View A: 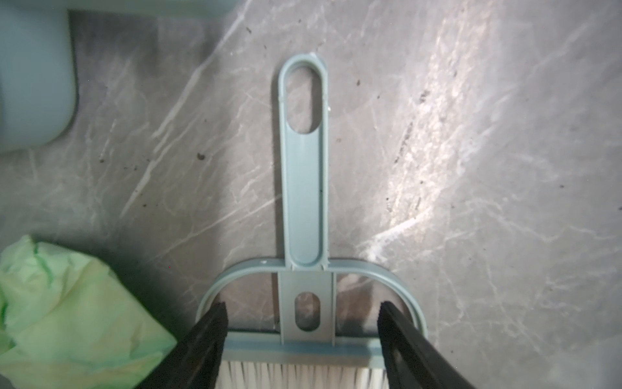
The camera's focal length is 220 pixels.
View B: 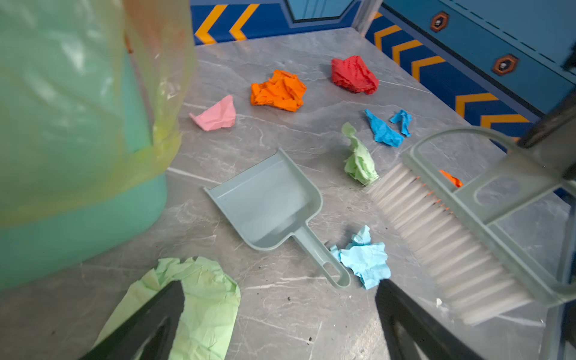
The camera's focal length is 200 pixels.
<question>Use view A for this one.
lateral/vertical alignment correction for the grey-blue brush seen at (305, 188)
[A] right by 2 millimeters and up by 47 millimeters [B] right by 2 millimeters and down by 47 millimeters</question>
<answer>[A] right by 2 millimeters and up by 47 millimeters</answer>
